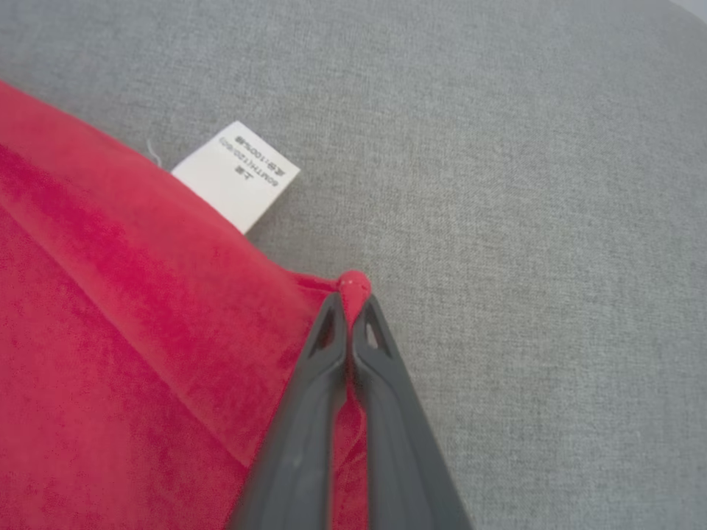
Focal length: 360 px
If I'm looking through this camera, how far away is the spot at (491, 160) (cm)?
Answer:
16 cm
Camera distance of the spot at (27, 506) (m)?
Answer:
0.10 m
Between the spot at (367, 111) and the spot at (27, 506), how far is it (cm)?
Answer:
18 cm
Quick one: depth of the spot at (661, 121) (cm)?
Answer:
20 cm
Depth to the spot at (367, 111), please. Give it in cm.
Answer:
16 cm
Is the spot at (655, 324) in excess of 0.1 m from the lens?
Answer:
Yes
